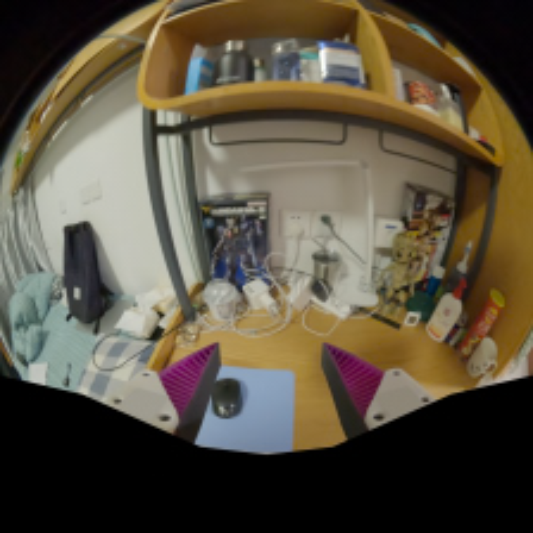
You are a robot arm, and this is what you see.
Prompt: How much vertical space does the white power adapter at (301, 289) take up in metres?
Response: 0.100 m

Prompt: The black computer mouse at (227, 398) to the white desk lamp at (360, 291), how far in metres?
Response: 0.505 m

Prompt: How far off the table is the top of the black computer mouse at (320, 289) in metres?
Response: 0.103 m

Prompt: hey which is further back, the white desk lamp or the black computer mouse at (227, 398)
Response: The white desk lamp

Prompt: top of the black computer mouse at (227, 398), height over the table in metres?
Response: 0.042 m

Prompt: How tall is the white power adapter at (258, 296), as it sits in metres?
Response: 0.064 m

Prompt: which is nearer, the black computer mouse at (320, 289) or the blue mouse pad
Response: The blue mouse pad

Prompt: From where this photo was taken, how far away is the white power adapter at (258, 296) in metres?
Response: 0.589 m

